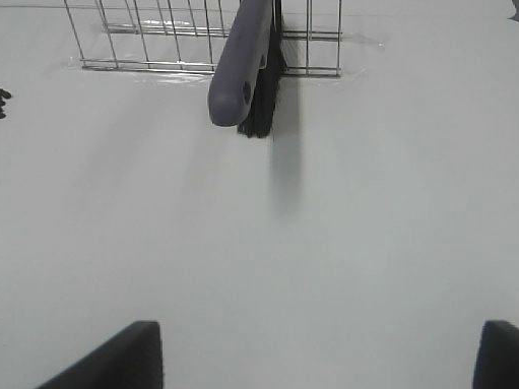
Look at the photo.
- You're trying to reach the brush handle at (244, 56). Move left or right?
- Left
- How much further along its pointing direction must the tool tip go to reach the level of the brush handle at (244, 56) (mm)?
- ~302 millimetres
